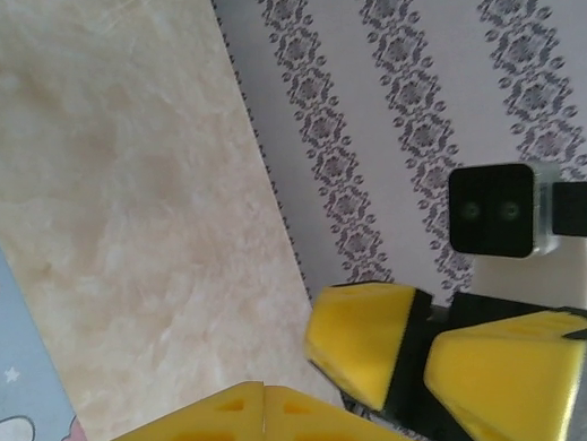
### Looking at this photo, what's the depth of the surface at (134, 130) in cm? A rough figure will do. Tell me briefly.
Roughly 39 cm.

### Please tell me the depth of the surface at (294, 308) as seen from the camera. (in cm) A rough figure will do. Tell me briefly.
Around 59 cm.

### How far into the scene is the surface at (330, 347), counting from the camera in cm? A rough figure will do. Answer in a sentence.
It's roughly 18 cm from the lens.

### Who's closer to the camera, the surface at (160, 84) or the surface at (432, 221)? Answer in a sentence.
That's the surface at (160, 84).

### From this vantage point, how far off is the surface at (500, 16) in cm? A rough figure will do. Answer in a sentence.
The camera is 57 cm from the surface at (500, 16).

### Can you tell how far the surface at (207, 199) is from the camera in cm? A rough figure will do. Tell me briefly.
Depth: 47 cm.

